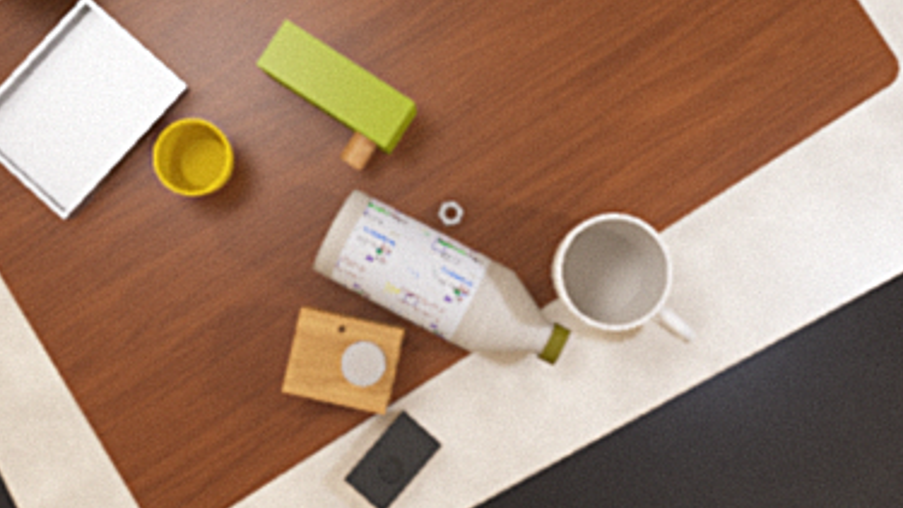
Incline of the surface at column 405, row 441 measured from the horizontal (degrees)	0°
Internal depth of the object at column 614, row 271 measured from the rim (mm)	98 millimetres
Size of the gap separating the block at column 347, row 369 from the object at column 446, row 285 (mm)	8 millimetres
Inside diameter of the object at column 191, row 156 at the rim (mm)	52 millimetres
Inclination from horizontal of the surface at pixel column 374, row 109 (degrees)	0°
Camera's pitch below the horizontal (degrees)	89°
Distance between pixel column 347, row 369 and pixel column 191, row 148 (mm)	220 millimetres
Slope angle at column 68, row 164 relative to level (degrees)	0°
